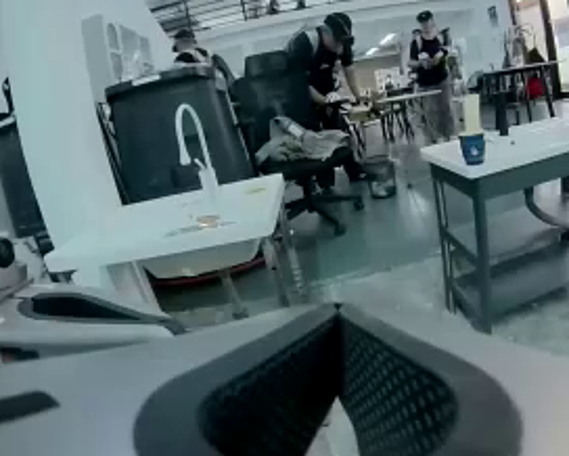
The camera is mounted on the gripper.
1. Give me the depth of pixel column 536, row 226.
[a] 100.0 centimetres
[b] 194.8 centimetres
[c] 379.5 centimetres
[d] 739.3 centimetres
a
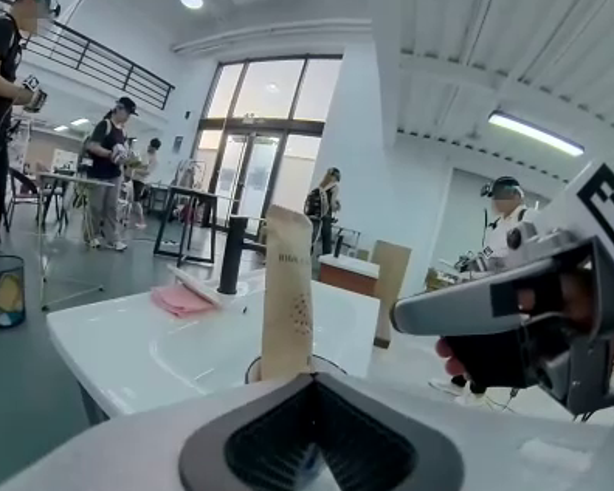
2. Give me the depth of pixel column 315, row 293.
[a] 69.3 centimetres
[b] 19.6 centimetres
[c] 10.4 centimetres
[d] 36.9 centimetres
a
